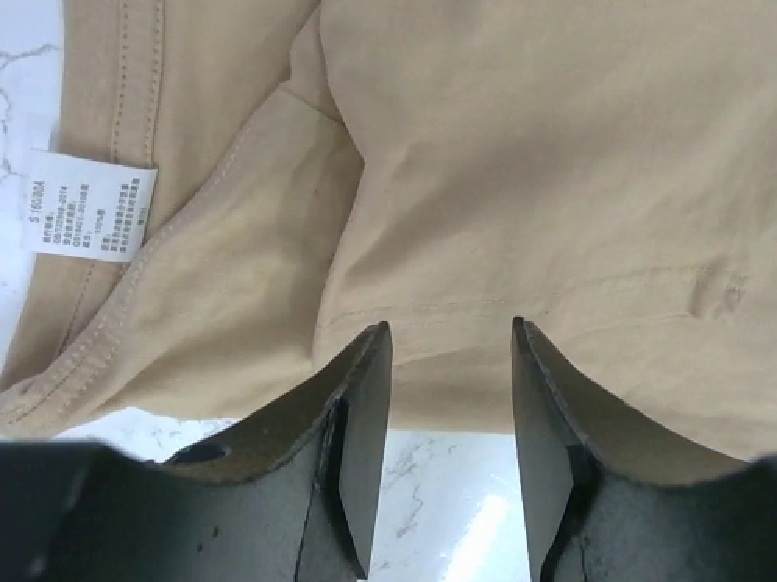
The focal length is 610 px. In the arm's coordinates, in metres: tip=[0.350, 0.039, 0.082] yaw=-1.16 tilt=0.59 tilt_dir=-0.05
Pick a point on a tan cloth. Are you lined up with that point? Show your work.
Tan cloth: at (642, 111)
Spot straight below the gripper: (395, 252)
Offset right in the image ≈ 0.088 m
Offset up in the image ≈ 0.044 m
Image right, in the arm's axes = (cos(yaw), sin(yaw)) = (cos(-1.16), sin(-1.16)) = (0.399, -0.917)
Image up, in the arm's axes = (-sin(yaw), cos(yaw)) = (0.917, 0.399)
Move = offset right × image right + offset up × image up = 0.088 × (0.399, -0.917) + 0.044 × (0.917, 0.399) = (0.075, -0.063) m
New position = tip + move = (0.350, 0.039) + (0.075, -0.063) = (0.425, -0.024) m
Length of the move = √(0.075² + (-0.063)²) = 0.098 m
Lined up (within 0.02 m)? 0.098 ≥ 0.02, so no
